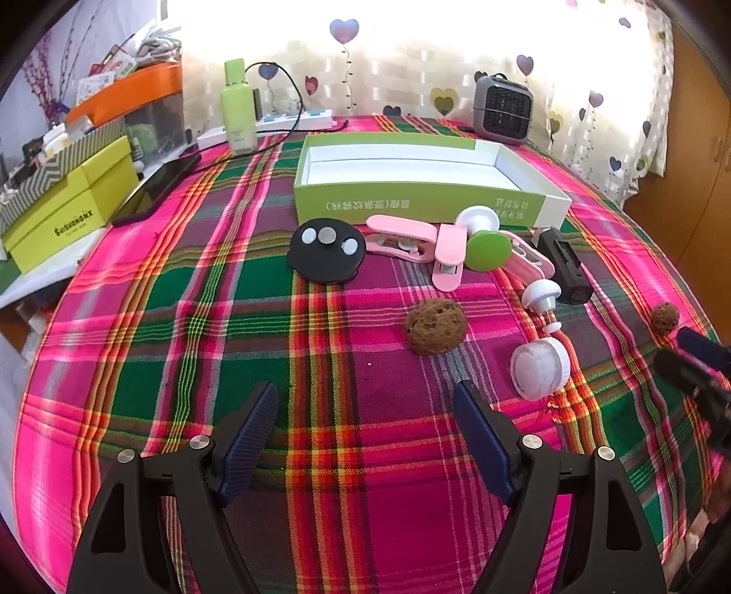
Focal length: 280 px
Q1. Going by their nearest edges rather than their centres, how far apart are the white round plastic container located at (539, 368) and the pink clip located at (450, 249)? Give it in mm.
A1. 54 millimeters

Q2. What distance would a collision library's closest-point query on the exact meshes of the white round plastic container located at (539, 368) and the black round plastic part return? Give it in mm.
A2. 93 millimeters

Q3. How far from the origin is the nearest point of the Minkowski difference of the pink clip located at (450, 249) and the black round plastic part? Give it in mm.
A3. 40 millimeters

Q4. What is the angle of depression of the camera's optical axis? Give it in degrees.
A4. 48 deg

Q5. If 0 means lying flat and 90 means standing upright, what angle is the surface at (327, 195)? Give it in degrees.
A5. 90 deg

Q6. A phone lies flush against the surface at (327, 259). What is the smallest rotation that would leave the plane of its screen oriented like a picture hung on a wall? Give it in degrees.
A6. 58 deg

